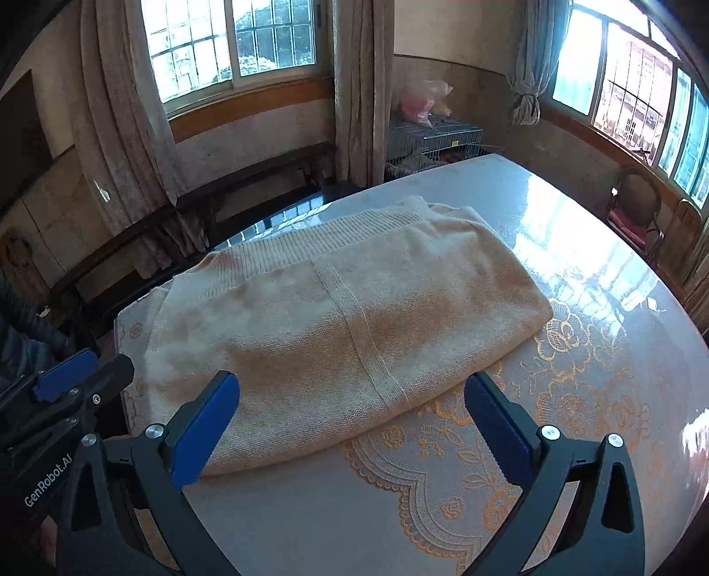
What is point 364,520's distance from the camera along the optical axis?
0.624 ft

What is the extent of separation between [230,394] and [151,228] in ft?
5.15

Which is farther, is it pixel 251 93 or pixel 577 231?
pixel 251 93

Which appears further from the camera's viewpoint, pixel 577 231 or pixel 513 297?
pixel 577 231

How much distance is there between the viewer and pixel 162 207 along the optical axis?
48.11 inches

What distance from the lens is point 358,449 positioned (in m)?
0.24

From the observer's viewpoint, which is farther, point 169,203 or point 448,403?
point 169,203

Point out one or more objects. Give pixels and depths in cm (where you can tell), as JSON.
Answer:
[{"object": "cream knitted sweater", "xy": [337, 328], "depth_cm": 28.4}, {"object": "chair", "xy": [634, 208]}, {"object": "table", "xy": [590, 248]}]

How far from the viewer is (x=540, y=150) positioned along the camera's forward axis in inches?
69.50

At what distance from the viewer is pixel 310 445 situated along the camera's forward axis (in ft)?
0.71

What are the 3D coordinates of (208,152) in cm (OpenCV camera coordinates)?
(-84.3, -85.9, 128.7)

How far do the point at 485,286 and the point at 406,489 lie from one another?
10.15 inches

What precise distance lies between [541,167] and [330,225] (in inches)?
100.70

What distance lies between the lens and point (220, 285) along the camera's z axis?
0.34 metres

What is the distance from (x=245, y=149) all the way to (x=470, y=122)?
87.56 inches

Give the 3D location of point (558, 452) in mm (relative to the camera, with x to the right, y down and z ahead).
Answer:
(66, 50, 56)

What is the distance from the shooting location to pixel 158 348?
27.4 centimetres

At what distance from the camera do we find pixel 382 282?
12.10 inches
